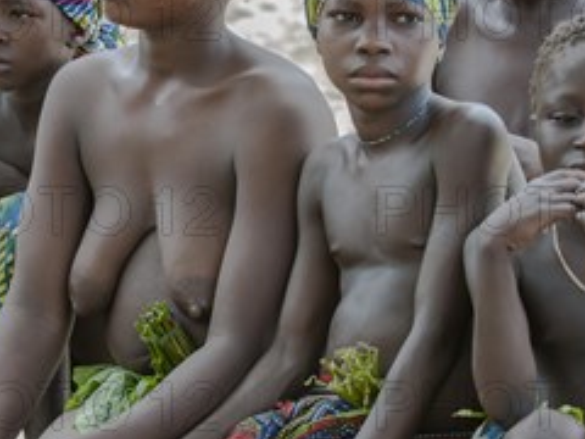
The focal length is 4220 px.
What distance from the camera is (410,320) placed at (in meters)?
7.56

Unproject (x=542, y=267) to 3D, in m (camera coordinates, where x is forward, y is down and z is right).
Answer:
(7.17, 0.08, 0.42)

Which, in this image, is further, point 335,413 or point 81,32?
point 81,32

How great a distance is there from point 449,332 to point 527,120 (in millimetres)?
1793

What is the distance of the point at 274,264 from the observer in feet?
26.0

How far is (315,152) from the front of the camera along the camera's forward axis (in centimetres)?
792

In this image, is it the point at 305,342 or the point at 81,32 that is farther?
the point at 81,32

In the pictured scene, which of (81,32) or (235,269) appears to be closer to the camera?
(235,269)

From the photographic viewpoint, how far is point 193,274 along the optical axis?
807cm

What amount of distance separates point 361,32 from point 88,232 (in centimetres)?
99

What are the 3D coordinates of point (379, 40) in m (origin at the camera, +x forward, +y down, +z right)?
(7.56, -0.32, 0.15)

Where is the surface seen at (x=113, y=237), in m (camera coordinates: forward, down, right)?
(8.30, 0.04, -0.35)

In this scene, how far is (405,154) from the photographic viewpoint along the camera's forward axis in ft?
25.1

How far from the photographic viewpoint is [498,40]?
30.2 ft

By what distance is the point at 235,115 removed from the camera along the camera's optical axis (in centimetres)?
810

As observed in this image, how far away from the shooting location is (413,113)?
7756 mm

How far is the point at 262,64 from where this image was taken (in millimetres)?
8189

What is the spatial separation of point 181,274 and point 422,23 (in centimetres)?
78

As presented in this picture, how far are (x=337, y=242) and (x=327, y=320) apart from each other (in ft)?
0.58

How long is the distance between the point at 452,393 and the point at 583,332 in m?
0.41

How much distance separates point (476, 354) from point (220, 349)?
998 mm
